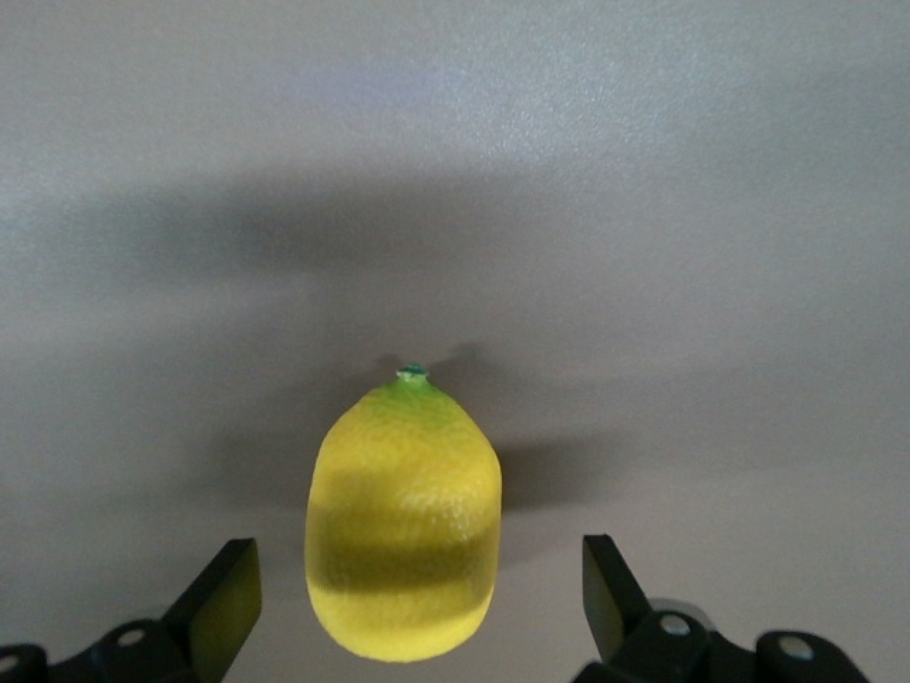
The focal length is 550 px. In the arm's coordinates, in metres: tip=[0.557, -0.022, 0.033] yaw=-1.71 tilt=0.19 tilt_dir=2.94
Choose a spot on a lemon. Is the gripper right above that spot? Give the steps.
Lemon: pixel (404, 517)
Spot straight below the gripper: (422, 544)
Offset right in the image ≈ -0.003 m
Offset up in the image ≈ 0.019 m
Image right, in the arm's axes = (cos(yaw), sin(yaw)) = (cos(-1.71), sin(-1.71)) = (-0.139, -0.990)
Image up, in the arm's axes = (-sin(yaw), cos(yaw)) = (0.990, -0.139)
Move = offset right × image right + offset up × image up = -0.003 × (-0.139, -0.990) + 0.019 × (0.990, -0.139) = (0.019, 0.000) m
Target = tip + move = (0.557, -0.022) + (0.019, 0.000) = (0.576, -0.022) m
Distance to move = √(0.019² + 0.000²) = 0.019 m
Lined up (within 0.02 m)? 0.019 < 0.02, so yes
